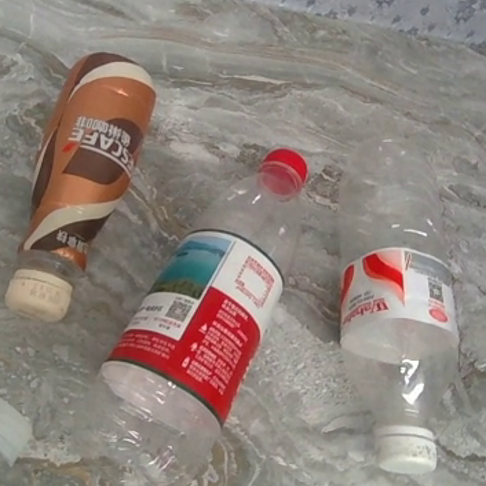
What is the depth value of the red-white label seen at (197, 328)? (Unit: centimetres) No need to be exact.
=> 26cm
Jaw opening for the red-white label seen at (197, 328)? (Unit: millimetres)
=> 62mm
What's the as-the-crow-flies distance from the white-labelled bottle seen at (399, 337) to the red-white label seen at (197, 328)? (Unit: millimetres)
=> 123mm
